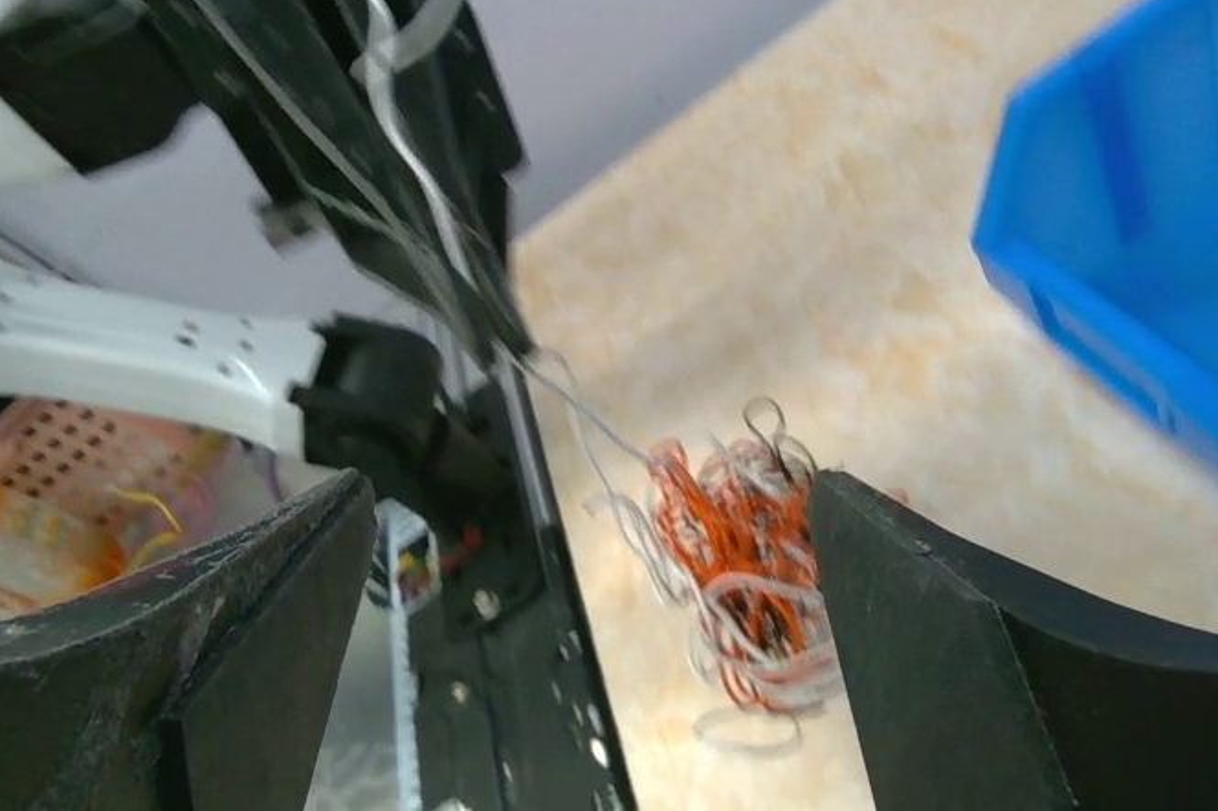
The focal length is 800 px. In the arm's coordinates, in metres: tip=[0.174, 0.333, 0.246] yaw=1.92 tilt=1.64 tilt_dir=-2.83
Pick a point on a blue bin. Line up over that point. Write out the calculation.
Blue bin: at (1185, 233)
Spot straight below the gripper: (933, 807)
Offset right in the image ≈ 0.179 m
Offset up in the image ≈ 0.205 m
Image right, in the arm's axes = (cos(yaw), sin(yaw)) = (cos(1.92), sin(1.92)) = (-0.342, 0.940)
Image up, in the arm's axes = (-sin(yaw), cos(yaw)) = (-0.940, -0.342)
Move = offset right * image right + offset up * image up = 0.179 * (-0.342, 0.940) + 0.205 * (-0.940, -0.342) = (-0.254, 0.098) m
Goal = tip + move = (0.174, 0.333) + (-0.254, 0.098) = (-0.080, 0.431) m
Length of the move = sqrt((-0.254)^2 + 0.098^2) = 0.272 m
Already lined up (within 0.02 m)? 0.272 >= 0.02, so no
